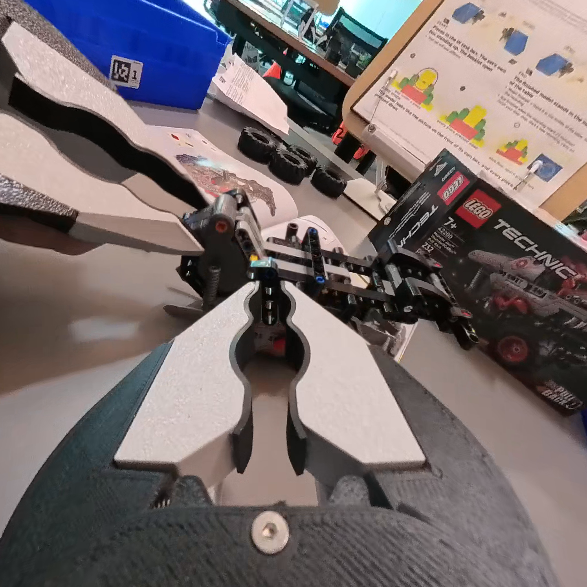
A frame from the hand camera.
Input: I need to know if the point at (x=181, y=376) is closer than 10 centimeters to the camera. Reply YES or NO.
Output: YES
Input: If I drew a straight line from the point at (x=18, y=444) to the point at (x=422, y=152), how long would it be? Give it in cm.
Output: 52.5 centimeters
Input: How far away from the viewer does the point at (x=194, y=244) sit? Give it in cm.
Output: 15.9 centimeters
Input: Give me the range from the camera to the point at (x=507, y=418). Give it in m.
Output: 0.328 meters
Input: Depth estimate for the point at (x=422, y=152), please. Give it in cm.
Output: 47.2 centimeters
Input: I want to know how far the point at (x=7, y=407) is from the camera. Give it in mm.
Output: 128 millimeters
